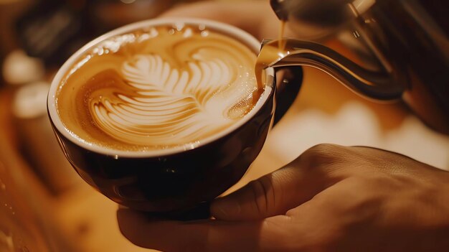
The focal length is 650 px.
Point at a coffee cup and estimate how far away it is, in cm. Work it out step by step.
Location: (172, 131)
Edge pixels: (54, 131), (297, 90)
Apparent size = √((297 − 54)² + (131 − 90)²) = 246 px
True size ≈ 11.9 cm
Distance from the camera = focal length × true size ÷ apparent size = 650 × 11.9 ÷ 246 = 31.4 cm
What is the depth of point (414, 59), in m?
0.358
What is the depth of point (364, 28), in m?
0.343
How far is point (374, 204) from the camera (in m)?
0.304
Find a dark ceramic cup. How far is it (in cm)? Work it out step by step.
Location: (178, 165)
Edge pixels: (75, 169), (295, 94)
Apparent size = √((295 − 75)² + (169 − 94)²) = 232 px
True size ≈ 10.3 cm
Distance from the camera = focal length × true size ÷ apparent size = 650 × 10.3 ÷ 232 = 28.9 cm
